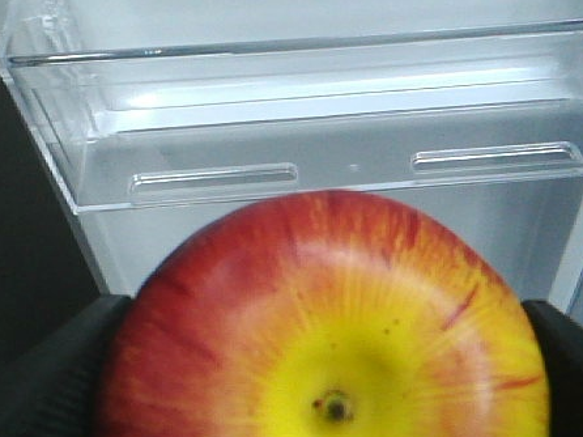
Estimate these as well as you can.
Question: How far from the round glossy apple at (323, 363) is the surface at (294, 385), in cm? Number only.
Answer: 0.5

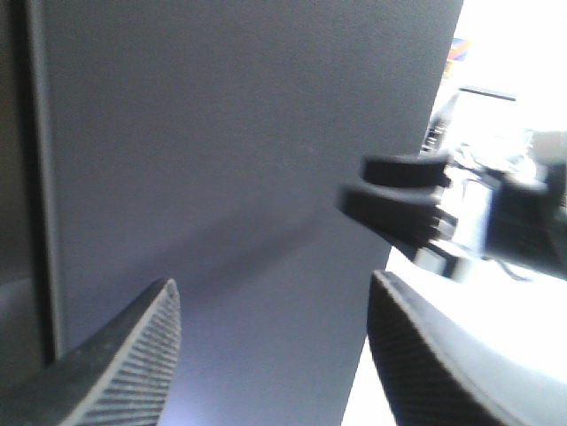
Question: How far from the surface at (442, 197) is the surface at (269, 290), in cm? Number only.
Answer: 24.0

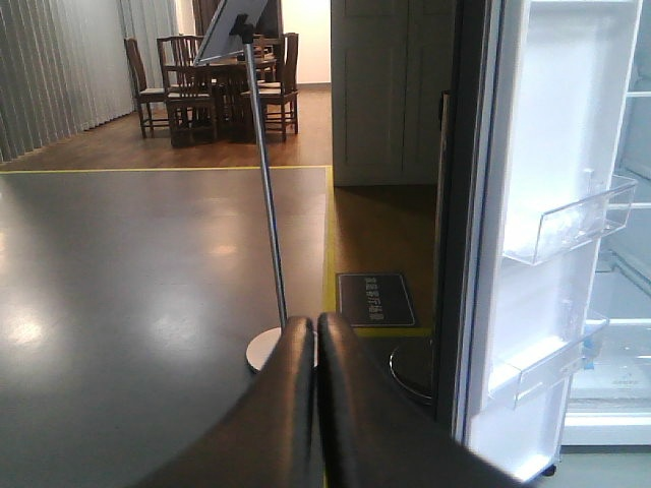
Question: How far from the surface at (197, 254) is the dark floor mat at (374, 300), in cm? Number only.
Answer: 99.1

